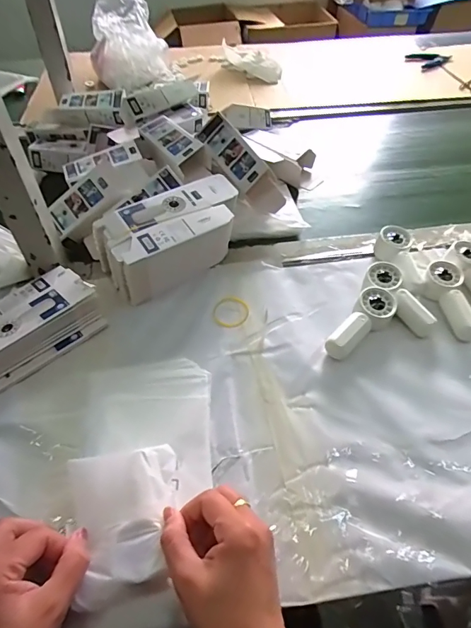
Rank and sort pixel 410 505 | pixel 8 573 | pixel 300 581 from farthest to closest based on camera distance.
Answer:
1. pixel 410 505
2. pixel 300 581
3. pixel 8 573

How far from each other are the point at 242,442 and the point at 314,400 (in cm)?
9.5

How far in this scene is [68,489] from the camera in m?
0.393

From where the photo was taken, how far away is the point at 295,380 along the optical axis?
0.481 meters

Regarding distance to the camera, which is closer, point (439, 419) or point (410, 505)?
point (410, 505)

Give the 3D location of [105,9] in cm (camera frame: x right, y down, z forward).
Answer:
(-32.5, -76.1, 102.1)

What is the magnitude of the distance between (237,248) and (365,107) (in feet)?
2.022

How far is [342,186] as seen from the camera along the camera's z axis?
2.659 feet

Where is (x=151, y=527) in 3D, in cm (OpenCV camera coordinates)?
(-7.1, 18.2, 35.1)

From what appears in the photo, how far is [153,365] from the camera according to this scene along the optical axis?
486 millimetres

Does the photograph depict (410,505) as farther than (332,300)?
No

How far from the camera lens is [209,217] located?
542 millimetres

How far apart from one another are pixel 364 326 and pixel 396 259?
132mm

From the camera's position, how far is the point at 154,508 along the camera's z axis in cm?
36.3

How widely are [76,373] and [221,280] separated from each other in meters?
0.224

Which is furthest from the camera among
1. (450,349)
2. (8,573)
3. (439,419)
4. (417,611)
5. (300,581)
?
(417,611)

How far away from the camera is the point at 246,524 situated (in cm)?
32.2

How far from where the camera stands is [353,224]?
28.14 inches

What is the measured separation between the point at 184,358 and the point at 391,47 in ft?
3.893

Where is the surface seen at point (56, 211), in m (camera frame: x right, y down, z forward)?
(-0.264, -0.150, 0.602)

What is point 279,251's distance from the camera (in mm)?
612

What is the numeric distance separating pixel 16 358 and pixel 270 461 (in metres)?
0.308
